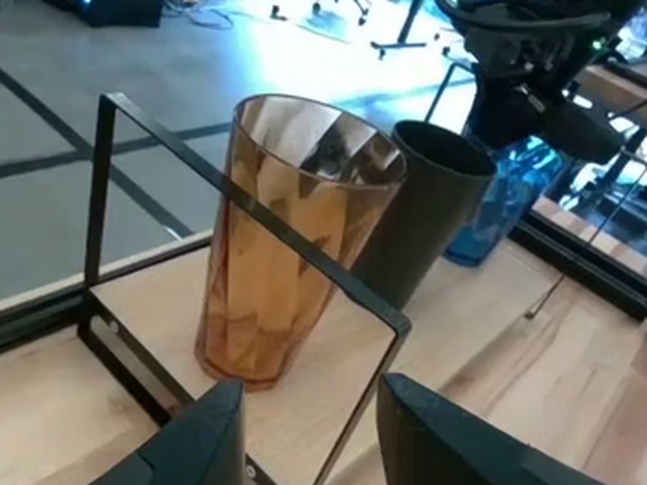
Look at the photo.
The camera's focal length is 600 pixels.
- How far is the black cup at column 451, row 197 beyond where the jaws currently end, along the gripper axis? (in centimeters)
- 29.8 centimeters.
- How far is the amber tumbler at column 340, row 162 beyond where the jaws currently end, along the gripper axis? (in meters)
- 0.236 meters.
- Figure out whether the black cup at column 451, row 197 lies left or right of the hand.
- Right.
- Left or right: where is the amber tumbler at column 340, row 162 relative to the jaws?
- Right.
